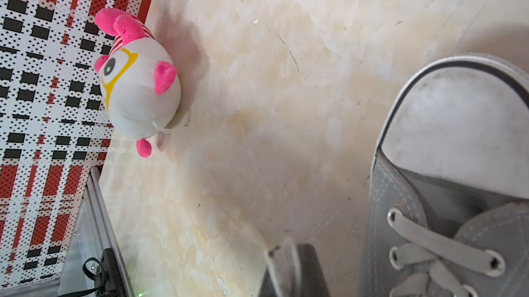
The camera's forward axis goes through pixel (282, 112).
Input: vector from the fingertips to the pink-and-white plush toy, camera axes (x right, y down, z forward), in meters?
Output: (-0.172, -0.072, 0.228)
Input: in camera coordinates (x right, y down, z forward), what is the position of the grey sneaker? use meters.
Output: (0.074, 0.063, 0.110)
